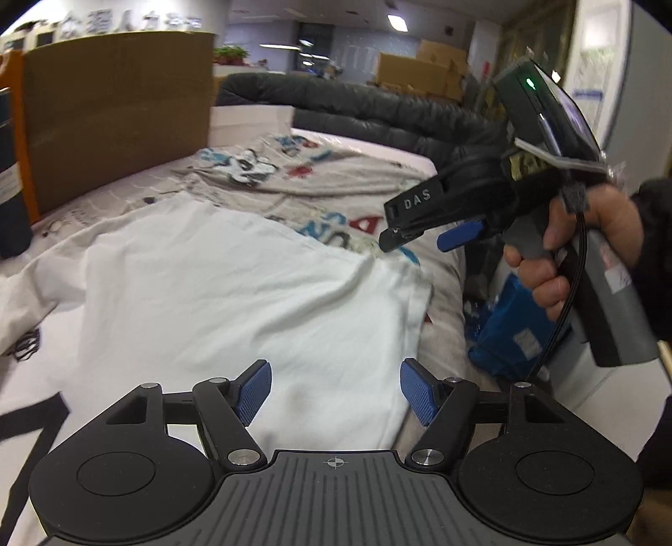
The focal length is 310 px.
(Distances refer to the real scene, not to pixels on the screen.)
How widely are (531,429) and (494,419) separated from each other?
0.020m

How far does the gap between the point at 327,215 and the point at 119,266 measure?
0.855 ft

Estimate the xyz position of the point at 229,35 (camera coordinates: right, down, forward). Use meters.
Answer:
(-2.198, -5.194, 4.591)

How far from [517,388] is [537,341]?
1.127 m

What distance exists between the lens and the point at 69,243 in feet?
0.754

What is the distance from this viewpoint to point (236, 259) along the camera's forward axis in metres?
0.288

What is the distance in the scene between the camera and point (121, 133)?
0.417m

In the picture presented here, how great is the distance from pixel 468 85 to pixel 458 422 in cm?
474.5

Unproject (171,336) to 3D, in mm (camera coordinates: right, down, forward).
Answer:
(-119, 35, 203)

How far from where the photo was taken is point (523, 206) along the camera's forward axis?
6.44 inches

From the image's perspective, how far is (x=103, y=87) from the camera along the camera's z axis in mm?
332

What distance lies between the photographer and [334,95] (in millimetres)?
1583

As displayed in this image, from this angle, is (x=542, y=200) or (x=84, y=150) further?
(x=84, y=150)

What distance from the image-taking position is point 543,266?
163mm

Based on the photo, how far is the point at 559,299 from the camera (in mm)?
156

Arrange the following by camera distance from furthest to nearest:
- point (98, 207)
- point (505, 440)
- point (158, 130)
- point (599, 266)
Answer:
point (158, 130) > point (98, 207) > point (599, 266) > point (505, 440)

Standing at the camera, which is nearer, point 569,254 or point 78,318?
point 569,254

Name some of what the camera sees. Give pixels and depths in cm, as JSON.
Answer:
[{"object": "white box", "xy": [252, 122], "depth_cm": 70.0}, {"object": "white garment", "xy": [252, 294], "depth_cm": 25.5}, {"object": "grey printed sheet", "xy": [336, 177], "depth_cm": 49.9}, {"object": "large cardboard box", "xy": [118, 114], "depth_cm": 38.9}, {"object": "black padded cover", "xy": [378, 109], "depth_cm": 154.8}]
